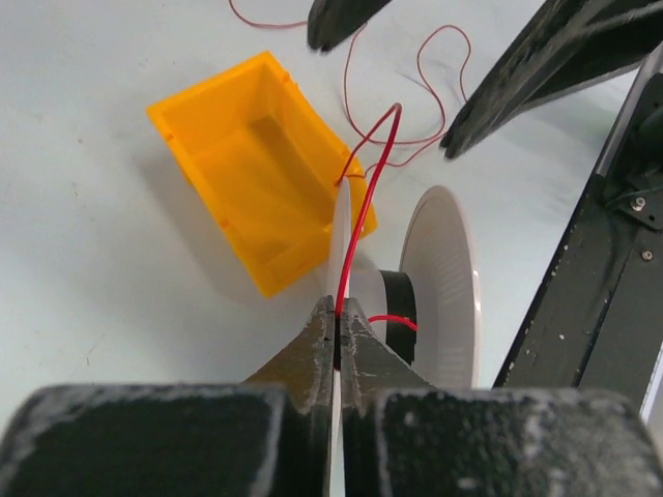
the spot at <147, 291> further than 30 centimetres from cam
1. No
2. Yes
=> 2
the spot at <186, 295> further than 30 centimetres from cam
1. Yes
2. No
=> 1
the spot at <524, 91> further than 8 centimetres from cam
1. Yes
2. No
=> 1
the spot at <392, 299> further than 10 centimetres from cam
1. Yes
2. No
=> 1
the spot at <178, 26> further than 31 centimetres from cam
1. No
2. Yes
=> 2
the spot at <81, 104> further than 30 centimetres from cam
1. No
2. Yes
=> 2
